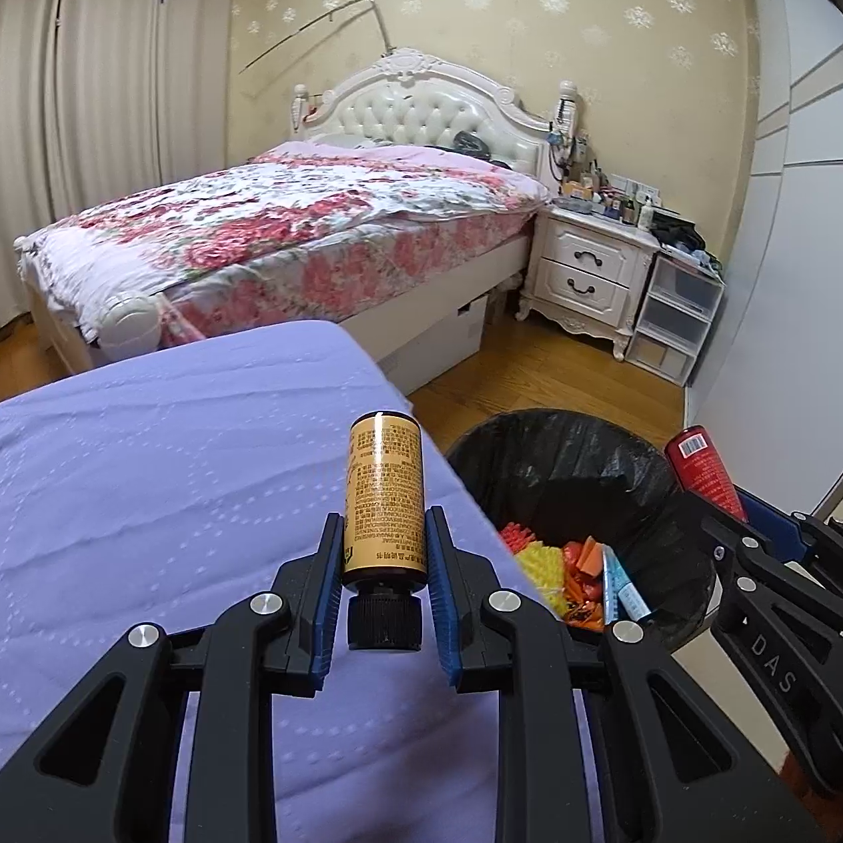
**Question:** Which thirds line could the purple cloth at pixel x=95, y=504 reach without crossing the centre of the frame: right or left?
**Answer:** Left

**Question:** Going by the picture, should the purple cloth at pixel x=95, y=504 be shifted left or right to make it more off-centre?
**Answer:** Left

